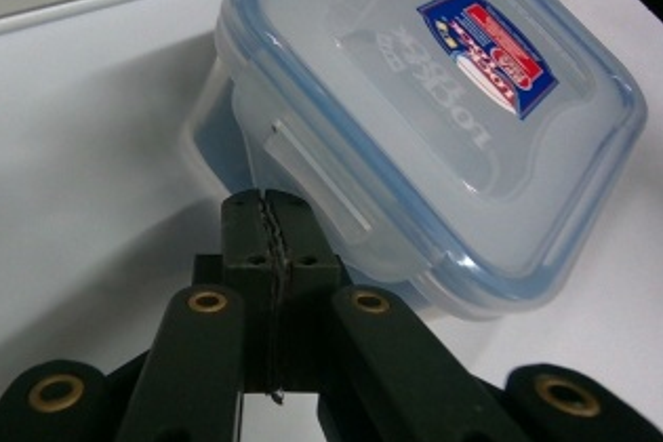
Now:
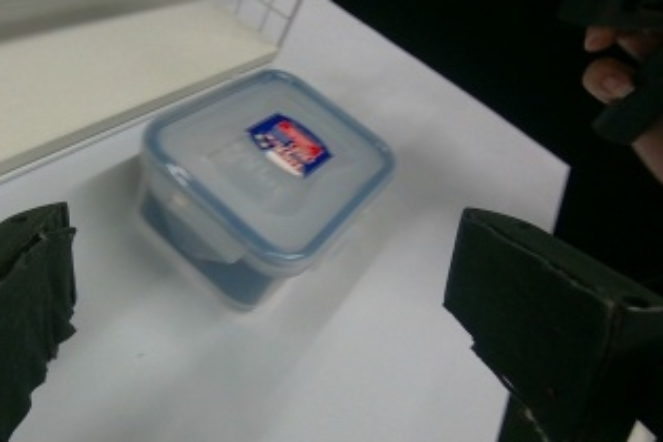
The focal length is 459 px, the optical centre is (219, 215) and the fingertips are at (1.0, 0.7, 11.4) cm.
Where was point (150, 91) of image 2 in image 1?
out of view
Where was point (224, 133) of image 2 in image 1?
[378, 6]
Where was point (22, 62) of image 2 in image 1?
out of view
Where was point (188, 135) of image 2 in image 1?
out of view
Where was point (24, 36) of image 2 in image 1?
out of view
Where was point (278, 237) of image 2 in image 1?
[486, 244]
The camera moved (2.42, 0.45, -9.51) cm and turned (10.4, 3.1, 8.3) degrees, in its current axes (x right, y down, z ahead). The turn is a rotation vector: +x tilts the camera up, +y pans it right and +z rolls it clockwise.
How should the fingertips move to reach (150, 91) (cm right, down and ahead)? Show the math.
Match in image 1: out of view, so can't triangulate
Estimated depth ~ 27.6 cm
Right of the camera = (x - centre x) * depth / focal length = (150 - 219) * 27.6 / 459 = -4.1 cm
Down from the camera = (y - centre y) * depth / focal length = (91 - 215) * 27.6 / 459 = -7.5 cm
Offset = (right, down, depth) - fingertips = (-4.1, -7.5, 27.6) - (1.0, 0.7, 11.4) = (-5.1, -8.2, 16.2) cm
Between the fingers? no
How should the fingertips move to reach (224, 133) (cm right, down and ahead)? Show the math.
Match in image 1: (378, 6)
Lens distortion: small
Corrected for the turn = (378, 6) rotated by (-10.4, -3.1, -8.3) degrees = (318, 85)
Shift in x = 318 - 224 = 94 px
Pixels from centre = 318 - 219 = 99 px
Depth = (focal length * move right - pixels from centre * move ahead) / shift = (459 * 2.42 - 99 * (-9.51)) / 94 = (1110.78 - (-941.49)) / 94 = 2052.27 / 94 = 21.8 cm
Right of the camera = (x - centre x) * depth / focal length = (224 - 219) * 21.8 / 459 = 0.2 cm
Down from the camera = (y - centre y) * depth / focal length = (133 - 215) * 21.8 / 459 = -3.9 cm
Offset = (right, down, depth) - fingertips = (0.2, -3.9, 21.8) - (1.0, 0.7, 11.4) = (-0.8, -4.6, 10.4) cm
Between the fingers? no
